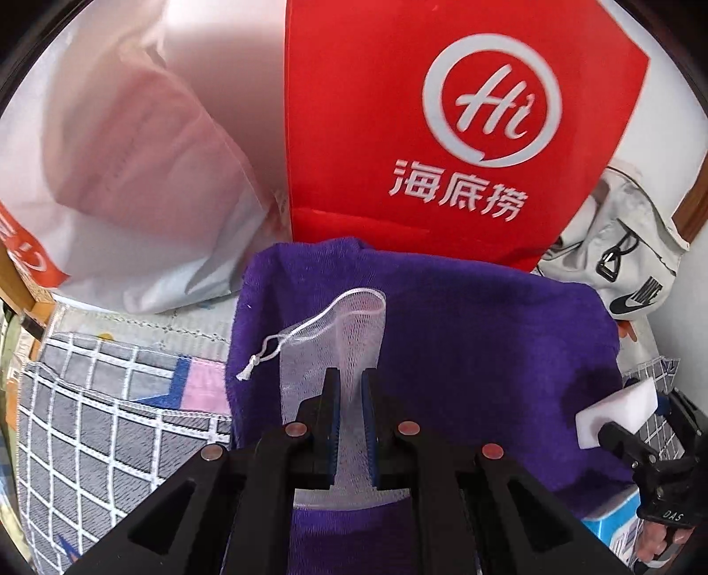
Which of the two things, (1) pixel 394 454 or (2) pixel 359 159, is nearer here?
(1) pixel 394 454

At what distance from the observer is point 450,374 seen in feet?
0.591

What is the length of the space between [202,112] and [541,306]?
30.7cm

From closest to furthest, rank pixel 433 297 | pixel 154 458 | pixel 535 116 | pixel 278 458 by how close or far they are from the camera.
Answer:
1. pixel 278 458
2. pixel 535 116
3. pixel 154 458
4. pixel 433 297

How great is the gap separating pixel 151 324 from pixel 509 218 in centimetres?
28.0

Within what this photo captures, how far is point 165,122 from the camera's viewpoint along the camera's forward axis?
0.086 meters

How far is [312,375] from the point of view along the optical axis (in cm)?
13.9

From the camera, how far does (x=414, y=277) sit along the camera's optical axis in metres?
0.191

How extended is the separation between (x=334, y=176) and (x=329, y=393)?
0.126 m

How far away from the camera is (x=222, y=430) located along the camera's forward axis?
143mm

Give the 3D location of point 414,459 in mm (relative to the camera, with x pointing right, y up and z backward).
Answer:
(19, -44, -68)

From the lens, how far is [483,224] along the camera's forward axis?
17.3 cm

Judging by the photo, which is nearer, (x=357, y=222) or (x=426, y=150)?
(x=426, y=150)

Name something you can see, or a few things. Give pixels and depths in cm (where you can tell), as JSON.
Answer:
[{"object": "white plastic bag", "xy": [111, 177]}, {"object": "white mesh pouch", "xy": [341, 336]}, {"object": "purple towel", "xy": [487, 354], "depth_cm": 19.2}, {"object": "red paper bag", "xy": [443, 133], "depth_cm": 12.0}]

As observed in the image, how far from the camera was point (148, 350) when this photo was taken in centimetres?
15.9

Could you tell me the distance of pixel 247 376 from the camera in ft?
0.435

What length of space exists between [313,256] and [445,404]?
0.438 feet

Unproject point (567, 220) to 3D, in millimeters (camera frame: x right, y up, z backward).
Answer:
(177, 71, -160)
